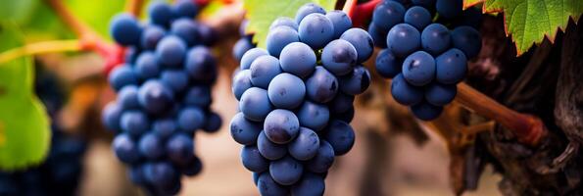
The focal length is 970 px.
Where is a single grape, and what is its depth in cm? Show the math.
Pixel: (281, 126)
Opposite edges: (264, 125), (299, 126)
Apparent size = √((299 − 264)² + (126 − 125)²) = 35 px
True size ≈ 1.4 cm
Distance from the camera = focal length × true size / apparent size = 970 × 1.4 / 35 = 38.8 cm
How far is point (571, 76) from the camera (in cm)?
44.2
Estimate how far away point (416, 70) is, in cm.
41.3
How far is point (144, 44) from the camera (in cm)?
56.2
